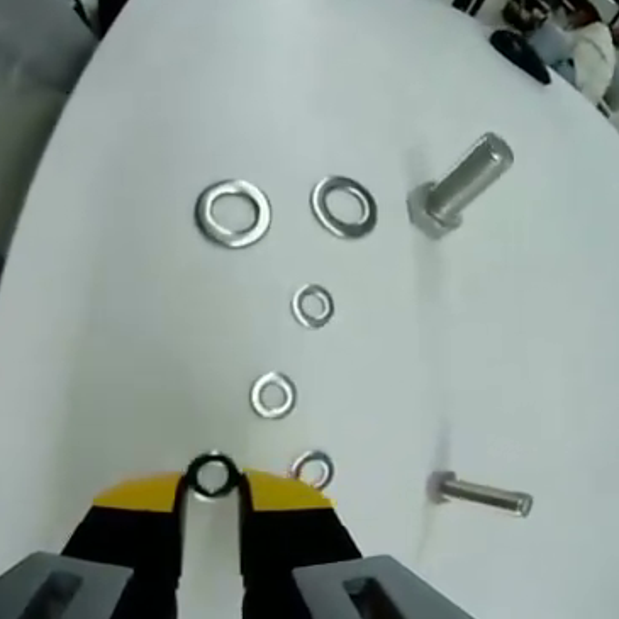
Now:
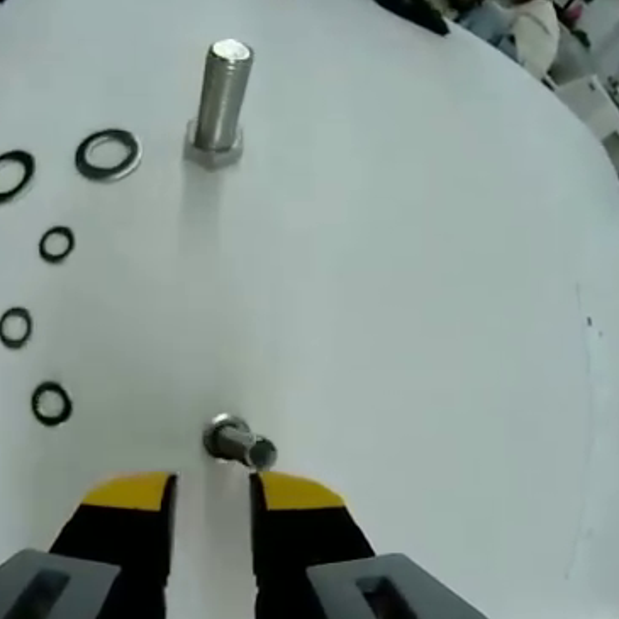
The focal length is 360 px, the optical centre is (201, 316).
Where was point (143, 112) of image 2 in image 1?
[363, 162]
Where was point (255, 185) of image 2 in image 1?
[465, 259]
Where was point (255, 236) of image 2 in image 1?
[469, 311]
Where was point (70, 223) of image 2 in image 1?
[321, 282]
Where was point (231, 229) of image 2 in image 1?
[454, 303]
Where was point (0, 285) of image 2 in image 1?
[248, 347]
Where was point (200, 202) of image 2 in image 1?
[431, 273]
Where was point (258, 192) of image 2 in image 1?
[468, 266]
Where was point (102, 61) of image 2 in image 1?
[300, 88]
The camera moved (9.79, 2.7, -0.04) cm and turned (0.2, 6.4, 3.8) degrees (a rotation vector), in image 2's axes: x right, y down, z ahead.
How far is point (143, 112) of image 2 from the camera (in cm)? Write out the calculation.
In image 1: (363, 162)
Lens distortion: too large to triangulate
Depth ≈ 18.1 cm
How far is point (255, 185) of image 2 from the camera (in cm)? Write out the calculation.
In image 1: (465, 259)
Lens distortion: too large to triangulate
Depth ≈ 17.4 cm
